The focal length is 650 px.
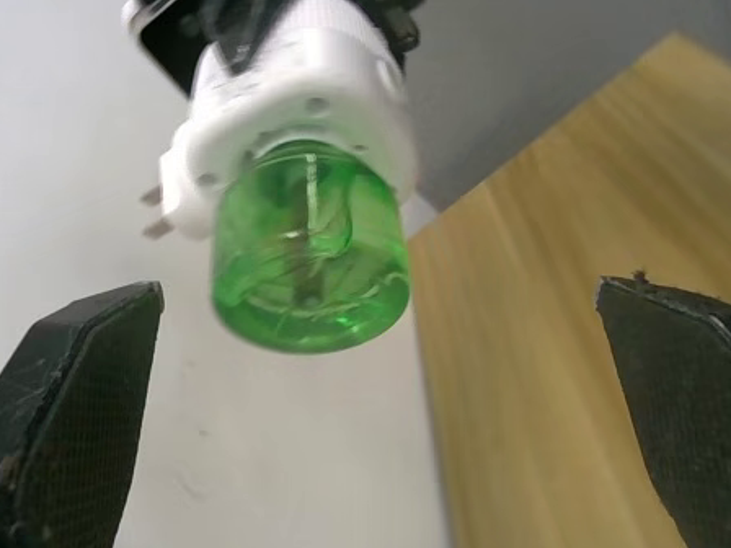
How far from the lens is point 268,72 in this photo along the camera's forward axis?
138 mm

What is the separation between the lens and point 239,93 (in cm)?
13.8

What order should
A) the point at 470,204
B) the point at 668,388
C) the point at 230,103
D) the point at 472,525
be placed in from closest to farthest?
1. the point at 668,388
2. the point at 230,103
3. the point at 472,525
4. the point at 470,204

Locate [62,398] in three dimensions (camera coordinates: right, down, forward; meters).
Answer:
(-0.031, 0.013, 0.065)

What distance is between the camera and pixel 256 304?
0.446 feet

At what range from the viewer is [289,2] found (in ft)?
0.50

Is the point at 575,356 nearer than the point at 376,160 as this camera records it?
No

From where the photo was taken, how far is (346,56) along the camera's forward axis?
0.14 meters

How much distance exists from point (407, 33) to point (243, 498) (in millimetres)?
249

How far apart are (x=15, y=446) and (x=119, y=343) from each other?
0.02 meters

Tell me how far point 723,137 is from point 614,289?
39.1 cm

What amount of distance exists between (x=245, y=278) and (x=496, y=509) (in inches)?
13.04

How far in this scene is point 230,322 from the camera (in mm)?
137

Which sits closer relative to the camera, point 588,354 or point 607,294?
point 607,294

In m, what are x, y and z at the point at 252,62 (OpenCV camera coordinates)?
(-0.026, -0.048, 0.143)

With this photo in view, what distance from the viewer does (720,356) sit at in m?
0.07

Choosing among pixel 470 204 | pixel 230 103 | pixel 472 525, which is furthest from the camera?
pixel 470 204

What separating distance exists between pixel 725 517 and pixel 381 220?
8.2 cm

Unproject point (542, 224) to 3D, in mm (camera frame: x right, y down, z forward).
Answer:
(140, -40, 522)

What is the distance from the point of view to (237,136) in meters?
0.14

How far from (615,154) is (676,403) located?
454 mm

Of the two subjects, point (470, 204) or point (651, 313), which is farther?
point (470, 204)

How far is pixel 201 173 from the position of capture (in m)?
0.15
